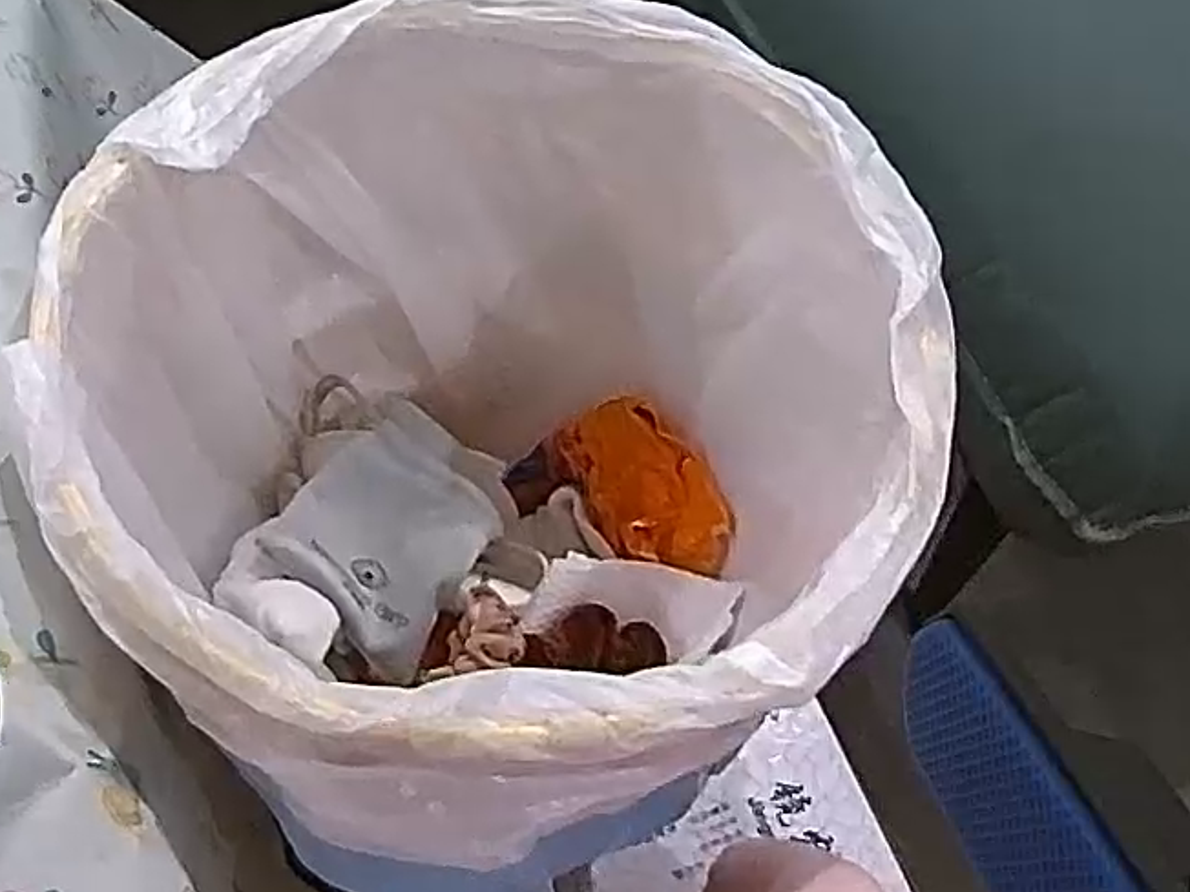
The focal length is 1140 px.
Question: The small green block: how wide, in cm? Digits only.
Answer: can't see any small green block

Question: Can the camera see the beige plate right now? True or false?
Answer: false

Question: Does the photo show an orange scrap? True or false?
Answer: true

